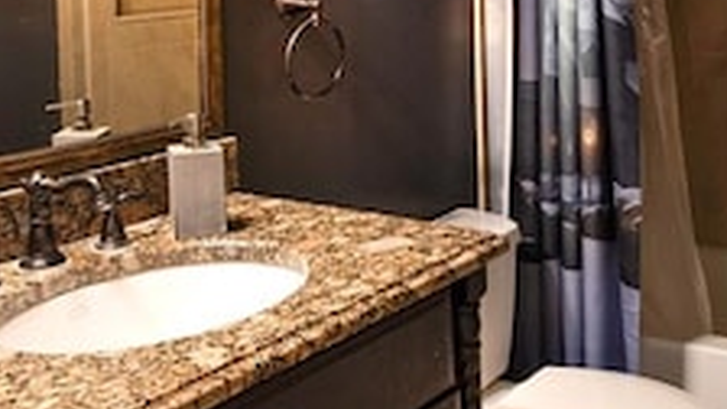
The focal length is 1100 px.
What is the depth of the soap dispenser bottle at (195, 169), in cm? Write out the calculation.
Endpoints: (194, 112), (196, 240)
Physical span ~ 18.5 cm
Span in the image = sqrt((196 - 194)**2 + (240 - 112)**2) = 128 px
Depth = focal length * physical span / span in the image = 1100 * 18.5 / 128 = 159.0 cm
